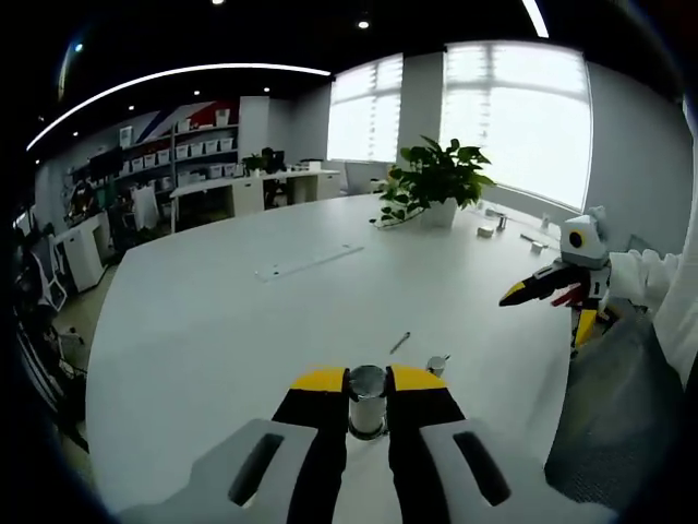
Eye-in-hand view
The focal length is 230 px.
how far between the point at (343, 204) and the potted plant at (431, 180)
About 48.7 cm
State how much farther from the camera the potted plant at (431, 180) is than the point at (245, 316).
About 45.7 cm
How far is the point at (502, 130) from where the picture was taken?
About 180.7 cm
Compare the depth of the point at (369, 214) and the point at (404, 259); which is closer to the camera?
The point at (404, 259)
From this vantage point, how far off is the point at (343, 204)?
About 113.9 cm
